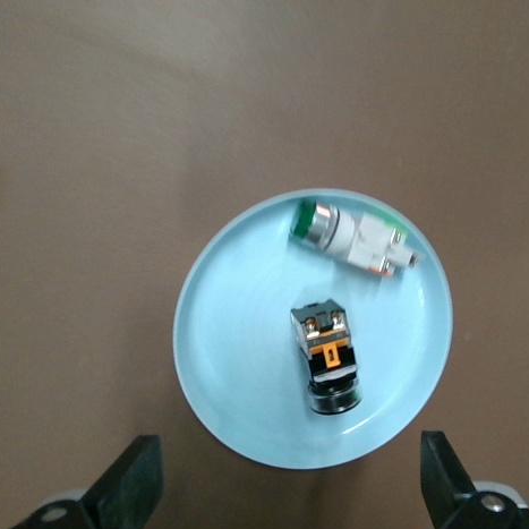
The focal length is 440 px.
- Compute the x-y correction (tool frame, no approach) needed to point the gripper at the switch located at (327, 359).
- right 0.5 inches, up 0.1 inches
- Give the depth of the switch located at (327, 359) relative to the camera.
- 10.5 inches
